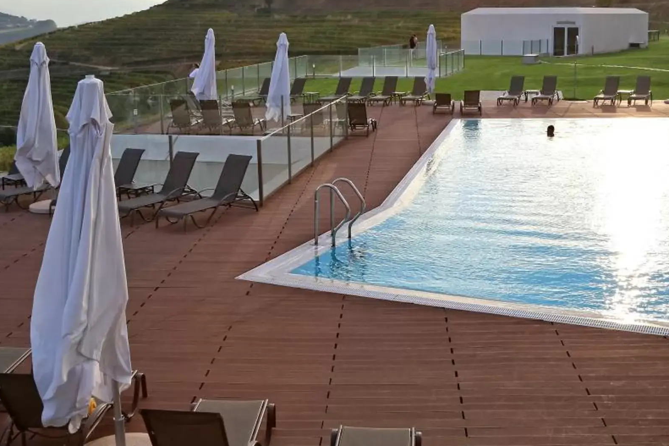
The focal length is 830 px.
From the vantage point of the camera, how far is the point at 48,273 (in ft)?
17.7

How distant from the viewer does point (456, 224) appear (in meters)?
12.4

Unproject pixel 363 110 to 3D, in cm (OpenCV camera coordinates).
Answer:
(68, -259, 1899)

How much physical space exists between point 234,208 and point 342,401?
6.76 m

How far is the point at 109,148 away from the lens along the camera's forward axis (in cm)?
559

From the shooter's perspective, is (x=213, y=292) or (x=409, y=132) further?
(x=409, y=132)

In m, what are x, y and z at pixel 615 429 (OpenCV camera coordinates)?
(1.91, 1.39, 5.75)

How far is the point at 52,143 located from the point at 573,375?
8129mm

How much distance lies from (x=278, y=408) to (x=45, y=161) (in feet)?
23.1

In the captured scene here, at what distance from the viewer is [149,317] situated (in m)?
8.19

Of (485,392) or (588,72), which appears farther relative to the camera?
(588,72)

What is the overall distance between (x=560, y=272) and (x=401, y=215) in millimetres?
3110

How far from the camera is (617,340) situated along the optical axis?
289 inches

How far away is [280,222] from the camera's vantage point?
11.7 m

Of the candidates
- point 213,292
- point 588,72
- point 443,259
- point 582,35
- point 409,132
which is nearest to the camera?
point 213,292

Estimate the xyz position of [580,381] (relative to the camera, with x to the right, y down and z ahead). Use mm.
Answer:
(1910, 1218, 6535)

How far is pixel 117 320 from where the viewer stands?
18.0ft

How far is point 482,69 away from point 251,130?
20090mm

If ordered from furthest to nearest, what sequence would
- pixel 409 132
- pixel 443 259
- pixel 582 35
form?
pixel 582 35
pixel 409 132
pixel 443 259

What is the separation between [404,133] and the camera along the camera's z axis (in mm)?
19439

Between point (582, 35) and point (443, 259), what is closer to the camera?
point (443, 259)

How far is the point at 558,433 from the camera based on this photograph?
18.8 feet

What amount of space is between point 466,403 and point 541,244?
5564mm
